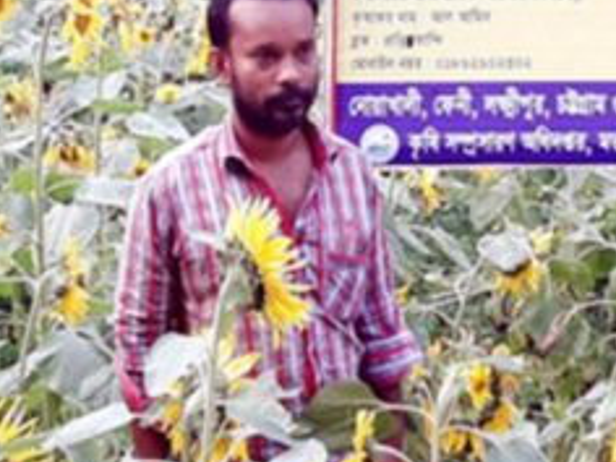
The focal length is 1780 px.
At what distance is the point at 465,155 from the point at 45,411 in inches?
26.9

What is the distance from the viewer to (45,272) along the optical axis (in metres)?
2.14

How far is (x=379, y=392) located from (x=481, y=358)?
0.13 meters

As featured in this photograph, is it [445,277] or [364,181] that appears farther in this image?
[445,277]

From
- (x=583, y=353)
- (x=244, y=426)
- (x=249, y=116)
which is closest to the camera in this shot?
(x=244, y=426)

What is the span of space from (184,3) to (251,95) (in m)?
1.10

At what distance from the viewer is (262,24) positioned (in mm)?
1807

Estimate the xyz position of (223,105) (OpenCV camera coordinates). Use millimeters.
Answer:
(-126, -187, 2644)

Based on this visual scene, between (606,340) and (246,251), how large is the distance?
1223 mm

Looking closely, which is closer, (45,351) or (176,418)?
(176,418)

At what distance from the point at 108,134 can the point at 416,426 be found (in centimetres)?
82

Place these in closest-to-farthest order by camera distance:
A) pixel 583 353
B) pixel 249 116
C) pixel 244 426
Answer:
pixel 244 426
pixel 249 116
pixel 583 353

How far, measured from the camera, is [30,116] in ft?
8.30

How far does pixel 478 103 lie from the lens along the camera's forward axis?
6.38 feet

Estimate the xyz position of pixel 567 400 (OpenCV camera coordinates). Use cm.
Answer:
(37, 24, 257)

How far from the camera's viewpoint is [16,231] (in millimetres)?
2273

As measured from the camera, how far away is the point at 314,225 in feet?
6.17

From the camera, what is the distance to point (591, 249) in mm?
2555

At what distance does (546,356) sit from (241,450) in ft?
3.57

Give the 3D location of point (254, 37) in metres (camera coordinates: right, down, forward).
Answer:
(-0.05, -0.20, 1.82)

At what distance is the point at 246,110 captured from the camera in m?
1.84

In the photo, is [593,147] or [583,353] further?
[583,353]

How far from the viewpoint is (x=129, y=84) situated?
2.77m
